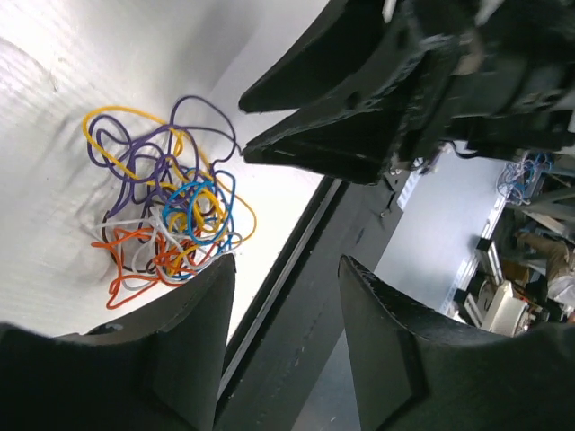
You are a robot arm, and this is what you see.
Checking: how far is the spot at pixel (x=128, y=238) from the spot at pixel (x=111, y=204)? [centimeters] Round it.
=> About 2 centimeters, straight-line.
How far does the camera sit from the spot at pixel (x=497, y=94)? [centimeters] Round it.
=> It's about 16 centimeters away.
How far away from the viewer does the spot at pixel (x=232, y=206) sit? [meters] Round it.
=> 0.26 meters.
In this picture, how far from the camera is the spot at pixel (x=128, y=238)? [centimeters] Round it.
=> Roughly 21 centimeters.
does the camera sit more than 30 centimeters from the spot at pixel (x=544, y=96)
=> no
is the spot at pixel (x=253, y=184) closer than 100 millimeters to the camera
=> no
